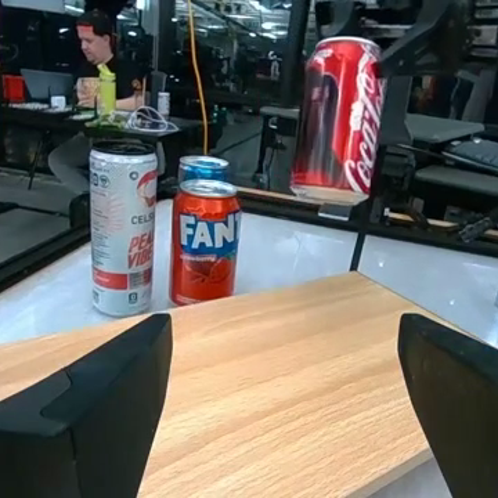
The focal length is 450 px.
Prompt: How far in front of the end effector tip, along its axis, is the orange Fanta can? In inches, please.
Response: Approximately 11.5 inches

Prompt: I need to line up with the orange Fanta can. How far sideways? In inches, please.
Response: Left: 1.6 inches

